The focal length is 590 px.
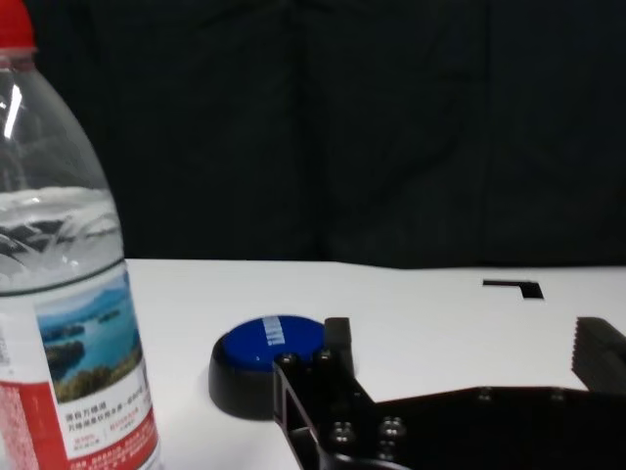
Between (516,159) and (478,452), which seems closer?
(478,452)

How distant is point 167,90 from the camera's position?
0.569 m

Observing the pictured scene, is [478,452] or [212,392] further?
[212,392]

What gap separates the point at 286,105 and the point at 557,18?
0.247 m

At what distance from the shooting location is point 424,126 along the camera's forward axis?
529mm

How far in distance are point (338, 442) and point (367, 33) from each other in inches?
18.32

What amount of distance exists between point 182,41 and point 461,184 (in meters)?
0.287

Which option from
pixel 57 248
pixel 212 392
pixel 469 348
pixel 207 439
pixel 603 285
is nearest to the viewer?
pixel 57 248

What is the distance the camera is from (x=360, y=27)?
517 millimetres

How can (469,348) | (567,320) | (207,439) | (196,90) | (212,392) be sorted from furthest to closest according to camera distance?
(196,90)
(567,320)
(469,348)
(212,392)
(207,439)

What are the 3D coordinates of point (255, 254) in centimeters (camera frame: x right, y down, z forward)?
(-7.1, 1.2, 63.4)

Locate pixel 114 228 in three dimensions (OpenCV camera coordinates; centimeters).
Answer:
(-8.1, -0.6, 23.4)

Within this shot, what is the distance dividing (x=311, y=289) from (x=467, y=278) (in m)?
0.142

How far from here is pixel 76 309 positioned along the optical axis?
0.725ft

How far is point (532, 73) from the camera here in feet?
1.621

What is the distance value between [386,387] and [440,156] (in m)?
0.242

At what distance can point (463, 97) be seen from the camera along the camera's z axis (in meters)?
0.512

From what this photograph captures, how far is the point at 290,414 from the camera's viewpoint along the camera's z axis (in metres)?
0.149

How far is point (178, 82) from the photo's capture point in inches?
22.26

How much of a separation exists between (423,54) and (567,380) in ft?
0.951

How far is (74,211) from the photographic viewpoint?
0.708 feet

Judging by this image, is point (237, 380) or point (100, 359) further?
point (237, 380)

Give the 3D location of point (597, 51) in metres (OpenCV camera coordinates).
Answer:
(0.221, -0.154, 0.479)
